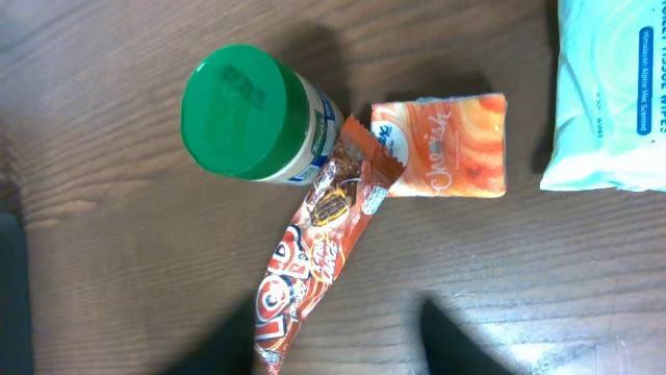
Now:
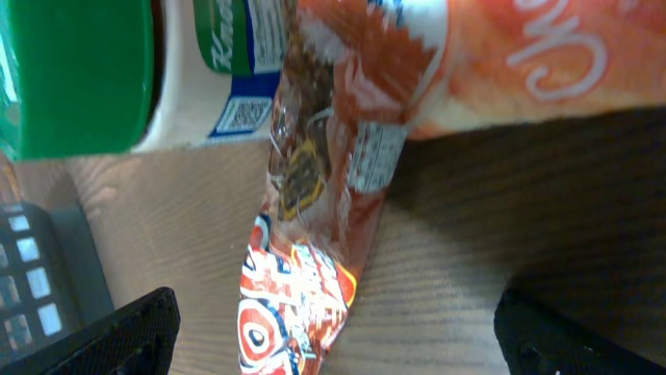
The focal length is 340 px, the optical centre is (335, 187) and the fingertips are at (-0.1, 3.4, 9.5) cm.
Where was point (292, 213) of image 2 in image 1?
[323, 223]
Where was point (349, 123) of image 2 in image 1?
[369, 185]
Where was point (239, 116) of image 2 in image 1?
[305, 172]
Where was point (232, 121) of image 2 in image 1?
[301, 174]
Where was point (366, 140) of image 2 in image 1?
[374, 192]
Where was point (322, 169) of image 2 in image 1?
[349, 202]
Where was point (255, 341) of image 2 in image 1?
[270, 303]
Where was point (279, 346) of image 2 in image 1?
[283, 307]
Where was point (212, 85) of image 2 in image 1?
[307, 158]
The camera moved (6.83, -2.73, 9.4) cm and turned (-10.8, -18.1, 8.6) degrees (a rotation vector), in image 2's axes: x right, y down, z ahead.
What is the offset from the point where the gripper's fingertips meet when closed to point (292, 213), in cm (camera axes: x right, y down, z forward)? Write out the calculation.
Same point in image 1: (323, 223)
Lens distortion: small
Corrected for the turn = (323, 223) rotated by (10.8, 18.1, -8.6) degrees = (434, 152)
Parallax in x = 434 - 292 = 142 px
Pixels from centre = 434 - 335 = 99 px
Depth = (focal length * move right - pixels from centre * move ahead) / parallax = (340 * 6.83 - 99 * 9.4) / 142 = (2322.2 - 930.6) / 142 = 1391.6 / 142 = 9.8 cm
Right of the camera = (x - centre x) * depth / focal length = (292 - 335) * 9.8 / 340 = -1.2 cm
Down from the camera = (y - centre y) * depth / focal length = (213 - 187) * 9.8 / 340 = 0.7 cm
Offset = (right, down, depth) - fingertips = (-1.2, 0.7, 9.8) - (-0.1, 3.4, 9.5) = (-1.1, -2.7, 0.3) cm
Would closing now pinch that exact spot? no
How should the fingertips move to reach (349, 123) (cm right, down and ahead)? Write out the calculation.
Same point in image 1: (369, 185)
Lens distortion: small
Corrected for the turn = (369, 185) rotated by (10.8, 18.1, -8.6) degrees = (481, 102)
Parallax in x = 481 - 349 = 132 px
Pixels from centre = 481 - 335 = 146 px
Depth = (focal length * move right - pixels from centre * move ahead) / parallax = (340 * 6.83 - 146 * 9.4) / 132 = (2322.2 - 1372.4) / 132 = 949.8 / 132 = 7.2 cm
Right of the camera = (x - centre x) * depth / focal length = (349 - 335) * 7.2 / 340 = 0.3 cm
Down from the camera = (y - centre y) * depth / focal length = (123 - 187) * 7.2 / 340 = -1.4 cm
Offset = (right, down, depth) - fingertips = (0.3, -1.4, 7.2) - (-0.1, 3.4, 9.5) = (0.4, -4.8, -2.3) cm
Would closing now pinch that exact spot? no
